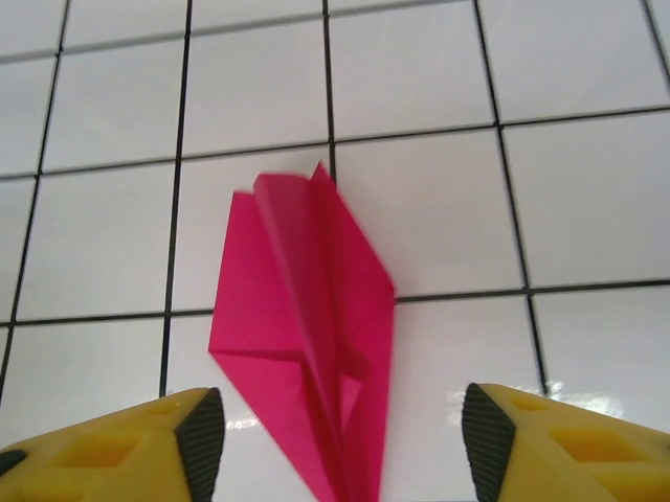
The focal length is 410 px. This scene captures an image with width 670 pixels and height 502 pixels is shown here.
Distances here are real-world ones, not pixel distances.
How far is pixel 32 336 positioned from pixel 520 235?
0.945ft

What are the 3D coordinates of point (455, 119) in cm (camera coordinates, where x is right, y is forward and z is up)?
(7.3, 24.8, 8.2)

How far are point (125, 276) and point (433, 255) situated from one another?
0.182 m

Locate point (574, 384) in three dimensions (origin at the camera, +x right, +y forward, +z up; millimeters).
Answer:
(118, 202, -63)

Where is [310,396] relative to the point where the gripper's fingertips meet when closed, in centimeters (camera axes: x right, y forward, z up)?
(-1.4, 11.2, -3.6)

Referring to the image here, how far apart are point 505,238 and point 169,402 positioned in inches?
7.69

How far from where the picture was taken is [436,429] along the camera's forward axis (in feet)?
0.668

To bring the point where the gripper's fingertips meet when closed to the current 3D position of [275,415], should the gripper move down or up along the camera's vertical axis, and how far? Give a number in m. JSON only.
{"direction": "down", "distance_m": 0.048}

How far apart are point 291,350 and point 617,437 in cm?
17.2

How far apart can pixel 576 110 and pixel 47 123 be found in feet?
1.140

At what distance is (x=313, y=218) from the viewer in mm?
228

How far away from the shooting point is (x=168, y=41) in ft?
0.962

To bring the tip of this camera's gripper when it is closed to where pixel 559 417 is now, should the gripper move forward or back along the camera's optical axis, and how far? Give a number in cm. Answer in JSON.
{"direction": "back", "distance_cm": 2.1}

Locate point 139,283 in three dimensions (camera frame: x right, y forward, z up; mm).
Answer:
(-116, 245, -17)

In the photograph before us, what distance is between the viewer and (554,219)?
225 millimetres

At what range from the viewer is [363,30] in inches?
10.81

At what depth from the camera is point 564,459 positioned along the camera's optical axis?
0.060m

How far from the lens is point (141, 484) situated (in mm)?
58

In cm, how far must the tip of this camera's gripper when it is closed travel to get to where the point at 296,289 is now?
10.9

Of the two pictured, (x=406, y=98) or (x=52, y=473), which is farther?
(x=406, y=98)

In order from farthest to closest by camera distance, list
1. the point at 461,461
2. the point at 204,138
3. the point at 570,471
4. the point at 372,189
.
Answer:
the point at 204,138
the point at 372,189
the point at 461,461
the point at 570,471

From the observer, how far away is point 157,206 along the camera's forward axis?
25.7cm

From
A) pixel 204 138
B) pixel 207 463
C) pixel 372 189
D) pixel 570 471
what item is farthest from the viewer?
pixel 204 138

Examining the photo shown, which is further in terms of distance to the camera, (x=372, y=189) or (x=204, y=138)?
(x=204, y=138)

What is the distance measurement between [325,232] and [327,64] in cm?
12.1

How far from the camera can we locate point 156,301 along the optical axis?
9.45 inches

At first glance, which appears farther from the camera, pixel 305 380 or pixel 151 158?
pixel 151 158
